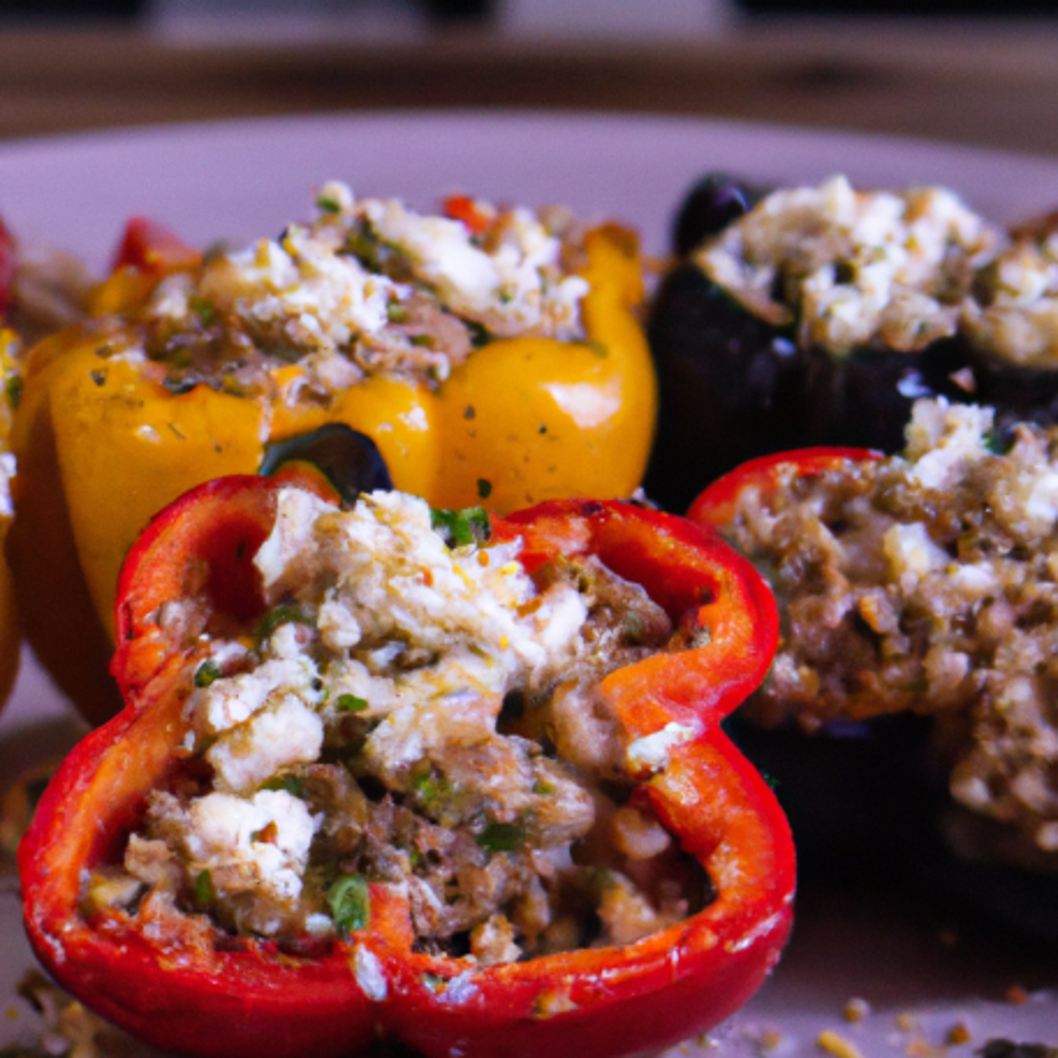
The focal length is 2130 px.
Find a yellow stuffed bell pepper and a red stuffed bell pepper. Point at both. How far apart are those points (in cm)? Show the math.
Yellow stuffed bell pepper: at (306, 357), depth ≈ 27.3 cm
Red stuffed bell pepper: at (417, 788), depth ≈ 23.7 cm
Offset across the image ≈ 5.6 cm
Depth offset = 27.3 - 23.7 = 3.6 cm
Straight-line distance = sqrt(offset across the image^2 + depth offset^2) = sqrt(5.6^2 + 3.6^2) = 6.7 cm
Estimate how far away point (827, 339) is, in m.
0.28
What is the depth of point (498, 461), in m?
0.28
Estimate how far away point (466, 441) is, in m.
0.28
